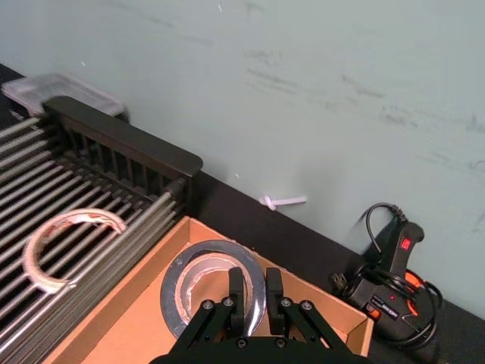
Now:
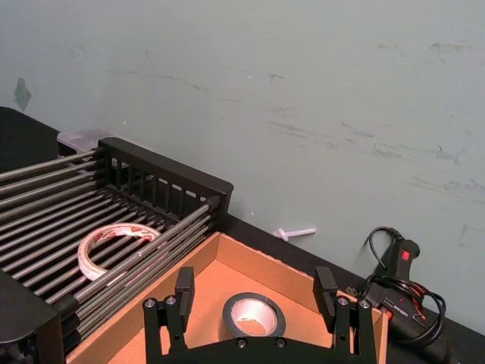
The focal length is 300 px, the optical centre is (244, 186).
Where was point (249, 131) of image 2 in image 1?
[224, 82]
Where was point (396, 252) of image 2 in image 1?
[396, 237]
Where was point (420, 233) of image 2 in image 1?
[427, 215]
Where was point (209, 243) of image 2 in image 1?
[177, 232]
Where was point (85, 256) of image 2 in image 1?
[31, 262]
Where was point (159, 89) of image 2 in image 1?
[109, 21]
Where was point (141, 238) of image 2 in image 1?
[102, 224]
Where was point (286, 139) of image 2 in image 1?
[269, 95]
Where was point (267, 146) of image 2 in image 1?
[247, 102]
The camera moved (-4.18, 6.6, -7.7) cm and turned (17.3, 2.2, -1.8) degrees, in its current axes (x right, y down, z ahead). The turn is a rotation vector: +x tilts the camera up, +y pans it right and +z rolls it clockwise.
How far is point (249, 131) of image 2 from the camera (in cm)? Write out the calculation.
In image 1: (224, 82)
Lens distortion: small
With the camera's turn undone = (224, 82) rotated by (-17.3, -2.2, 1.8) degrees = (215, 176)
Disparity in y = 176 - 131 = 45 px
Pixels from centre = 176 - 186 = -10 px
Depth = (focal length * move down - pixels from centre * move ahead) / disparity = (300 * 6.6 - (-10) * (-7.7)) / 45 = (1980 - 77) / 45 = 1903 / 45 = 42.3 cm
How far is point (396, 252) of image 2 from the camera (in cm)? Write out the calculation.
In image 1: (396, 237)
Lens distortion: small
With the camera's turn undone = (396, 237) rotated by (-17.3, -2.2, 1.8) degrees = (394, 342)
Disparity in y = 342 - 252 = 90 px
Pixels from centre = 342 - 186 = 156 px
Depth = (focal length * move down - pixels from centre * move ahead) / disparity = (300 * 6.6 - 156 * (-7.7)) / 90 = (1980 - (-1201.2)) / 90 = 3181.2 / 90 = 35.3 cm
